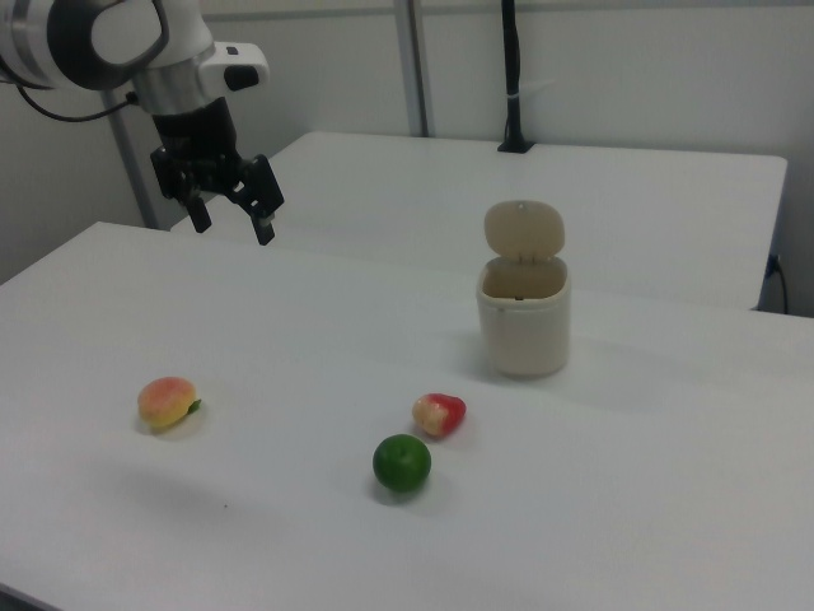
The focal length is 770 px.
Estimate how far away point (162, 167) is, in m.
0.846
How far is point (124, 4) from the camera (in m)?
0.630
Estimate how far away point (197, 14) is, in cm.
72.3
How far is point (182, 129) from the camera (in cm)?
75.8
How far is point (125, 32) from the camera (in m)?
0.639
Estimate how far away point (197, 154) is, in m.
0.776
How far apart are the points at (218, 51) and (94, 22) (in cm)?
15.2
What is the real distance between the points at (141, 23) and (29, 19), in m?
0.085
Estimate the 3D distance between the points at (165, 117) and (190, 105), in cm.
4.7
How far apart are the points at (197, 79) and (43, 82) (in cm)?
13.6
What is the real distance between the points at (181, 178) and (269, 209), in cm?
13.7
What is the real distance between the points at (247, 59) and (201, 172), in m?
0.137
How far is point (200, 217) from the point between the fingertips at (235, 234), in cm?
4.8
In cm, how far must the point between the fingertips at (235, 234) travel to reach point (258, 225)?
5.6
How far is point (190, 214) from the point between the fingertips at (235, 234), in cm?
5.6
